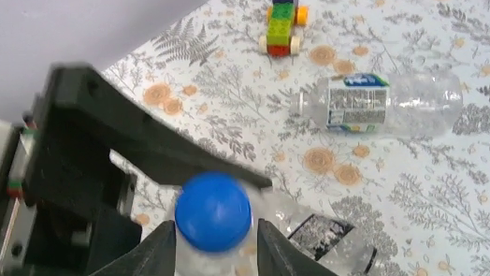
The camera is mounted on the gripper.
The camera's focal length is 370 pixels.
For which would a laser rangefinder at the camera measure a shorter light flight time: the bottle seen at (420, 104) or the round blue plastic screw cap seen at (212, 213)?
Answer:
The round blue plastic screw cap.
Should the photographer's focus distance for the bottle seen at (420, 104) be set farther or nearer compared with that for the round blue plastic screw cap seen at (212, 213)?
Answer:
Farther.
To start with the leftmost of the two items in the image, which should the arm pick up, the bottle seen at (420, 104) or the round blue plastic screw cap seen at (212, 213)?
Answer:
The round blue plastic screw cap.
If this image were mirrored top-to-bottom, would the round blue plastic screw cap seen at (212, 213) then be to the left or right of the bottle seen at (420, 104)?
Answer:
Left.
